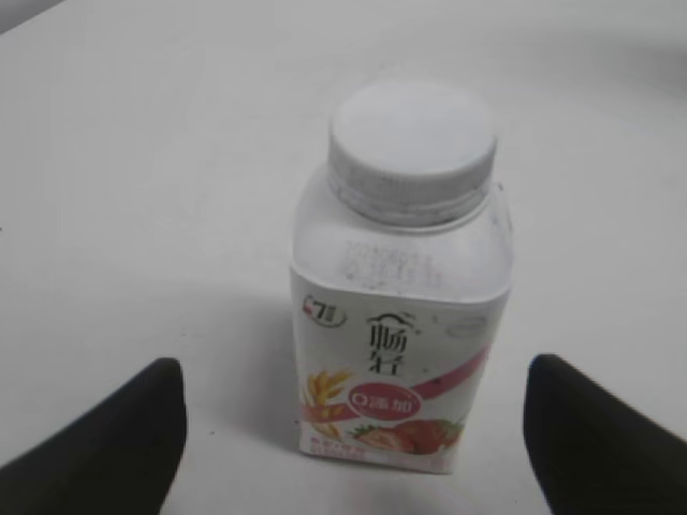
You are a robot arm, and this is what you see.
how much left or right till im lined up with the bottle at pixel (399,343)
1.1 cm right

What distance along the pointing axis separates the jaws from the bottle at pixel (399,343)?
About 1.1 cm

